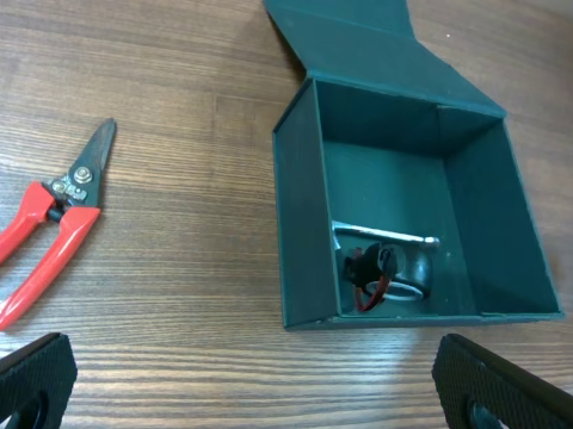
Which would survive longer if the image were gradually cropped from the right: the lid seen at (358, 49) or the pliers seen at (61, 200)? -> the pliers
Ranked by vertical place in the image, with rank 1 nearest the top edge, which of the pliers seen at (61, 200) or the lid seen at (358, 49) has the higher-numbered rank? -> the pliers
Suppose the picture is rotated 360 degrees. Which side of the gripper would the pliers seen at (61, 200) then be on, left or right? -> left
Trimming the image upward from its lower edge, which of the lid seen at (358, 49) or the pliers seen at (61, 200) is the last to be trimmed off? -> the lid
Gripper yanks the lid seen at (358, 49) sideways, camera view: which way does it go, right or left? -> left
